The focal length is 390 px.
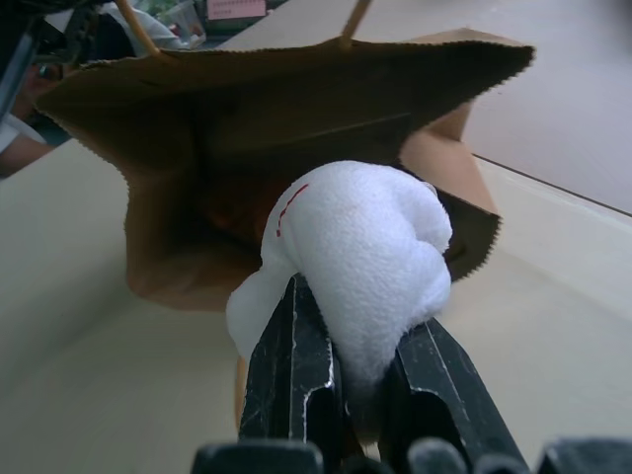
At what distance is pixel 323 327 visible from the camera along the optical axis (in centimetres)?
6.4

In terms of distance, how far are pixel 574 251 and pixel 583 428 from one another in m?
0.088

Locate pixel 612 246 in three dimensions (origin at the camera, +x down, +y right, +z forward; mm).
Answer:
(5, 154, 195)

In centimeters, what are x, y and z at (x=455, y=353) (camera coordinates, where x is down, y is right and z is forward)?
(1.8, 2.3, 6.1)

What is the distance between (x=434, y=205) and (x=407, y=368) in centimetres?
3.9

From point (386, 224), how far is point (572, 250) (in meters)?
0.180

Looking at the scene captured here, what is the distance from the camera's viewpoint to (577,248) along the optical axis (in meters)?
0.200

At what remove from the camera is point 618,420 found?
150mm

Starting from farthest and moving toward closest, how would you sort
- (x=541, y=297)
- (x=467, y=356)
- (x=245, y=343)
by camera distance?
(x=541, y=297), (x=245, y=343), (x=467, y=356)

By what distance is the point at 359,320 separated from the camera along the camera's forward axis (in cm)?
6.1

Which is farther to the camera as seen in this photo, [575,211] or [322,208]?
[575,211]

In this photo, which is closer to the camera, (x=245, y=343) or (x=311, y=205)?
(x=311, y=205)

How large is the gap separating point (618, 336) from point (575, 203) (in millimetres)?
82

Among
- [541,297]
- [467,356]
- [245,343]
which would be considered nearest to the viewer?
[467,356]

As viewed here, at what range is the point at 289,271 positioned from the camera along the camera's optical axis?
3.57 inches

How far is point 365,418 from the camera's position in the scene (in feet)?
0.207

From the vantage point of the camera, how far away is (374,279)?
2.48 inches

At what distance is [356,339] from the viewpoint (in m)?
0.061

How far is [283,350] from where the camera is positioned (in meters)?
0.061

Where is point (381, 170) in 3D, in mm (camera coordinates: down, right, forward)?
(-14, 15, 83)

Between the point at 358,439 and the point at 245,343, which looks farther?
the point at 245,343

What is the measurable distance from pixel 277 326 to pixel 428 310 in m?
0.026

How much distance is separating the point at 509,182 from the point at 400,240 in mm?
210
